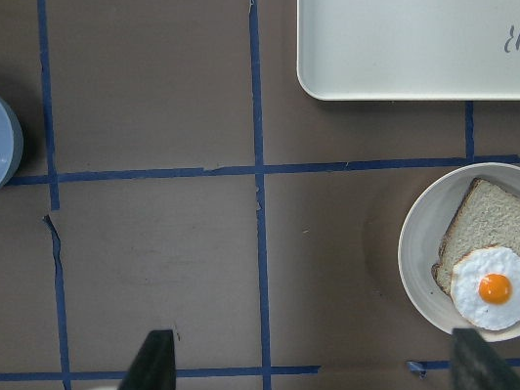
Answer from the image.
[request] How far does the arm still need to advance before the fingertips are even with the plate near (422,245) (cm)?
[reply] 35.0 cm.
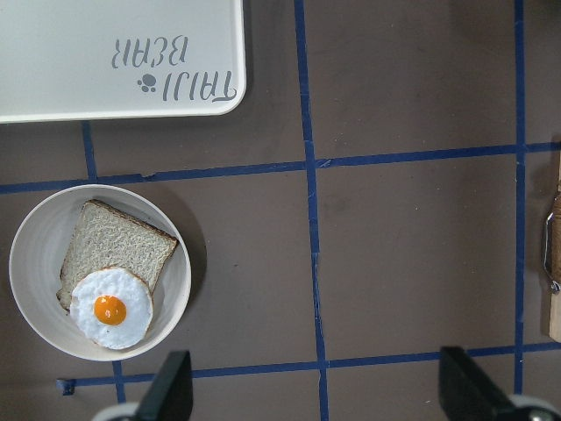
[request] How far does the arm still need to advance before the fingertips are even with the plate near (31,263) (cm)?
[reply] 29.1 cm.
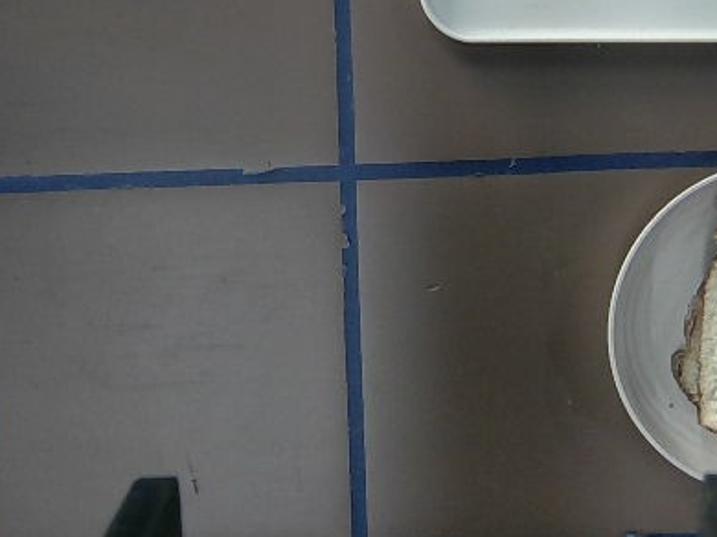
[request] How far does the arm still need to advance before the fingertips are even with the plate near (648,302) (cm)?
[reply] 35.3 cm.
